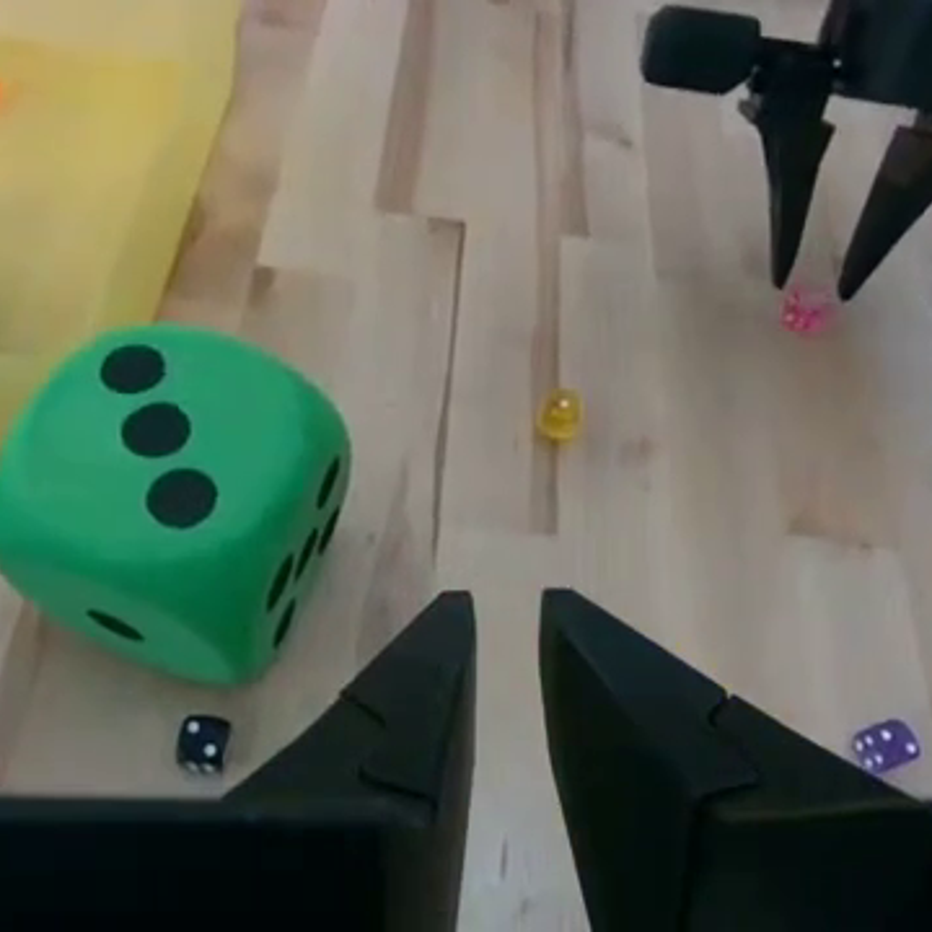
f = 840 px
Am I, at my fingertips, closer than 10 centimetres to the small purple die at <884, 746>? (Y/N) -> N
